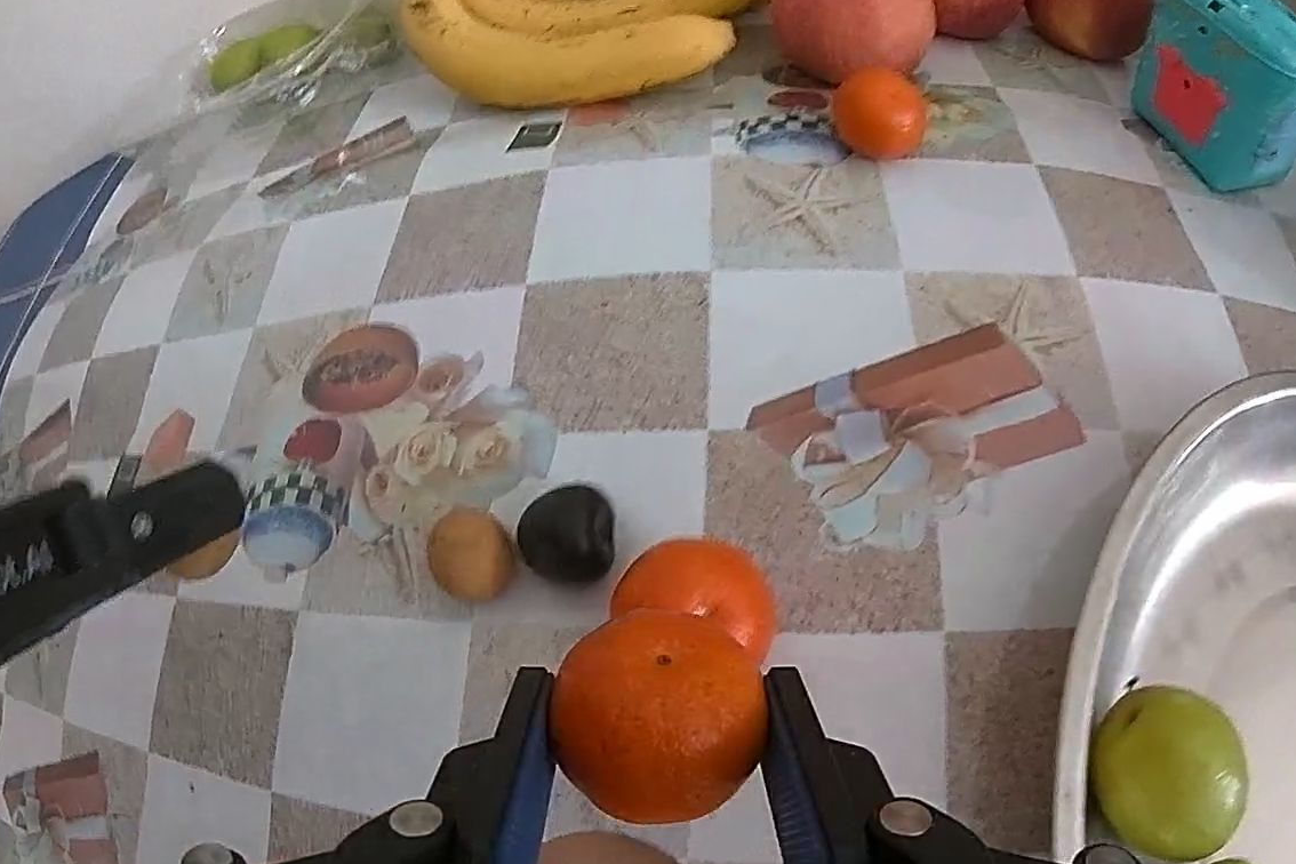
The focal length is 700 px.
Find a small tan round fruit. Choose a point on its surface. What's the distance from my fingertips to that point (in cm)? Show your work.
Where the fingertips would meet: pixel (656, 701), depth ≈ 12.9 cm
Small tan round fruit: pixel (466, 550), depth ≈ 18.6 cm
Ahead = object depth - fingertip depth = 18.6 - 12.9 = 5.7 cm
Right of the fingertips ≈ -5.1 cm
Down from the fingertips ≈ -2.5 cm
Total distance = √(ahead² + right² + down²) = √(5.7² + (-5.1)² + (-2.5)²) = 8.0 cm
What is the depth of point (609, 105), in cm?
28.0
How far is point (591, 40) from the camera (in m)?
0.256
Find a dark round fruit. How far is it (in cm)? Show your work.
Pixel: (568, 529)
Edge pixels: (516, 534), (613, 534)
Size in pixels = 613 - 516 = 97 px
Real size ≈ 2.7 cm
Depth = focal length × real size / size in pixels = 700 × 2.7 / 97 = 19.5 cm
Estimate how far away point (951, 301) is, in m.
0.209
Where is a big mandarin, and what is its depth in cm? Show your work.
Pixel: (656, 700)
Edge pixels: (550, 717), (766, 717)
Size in pixels = 766 - 550 = 216 px
Real size ≈ 3.3 cm
Depth = focal length × real size / size in pixels = 700 × 3.3 / 216 = 10.7 cm
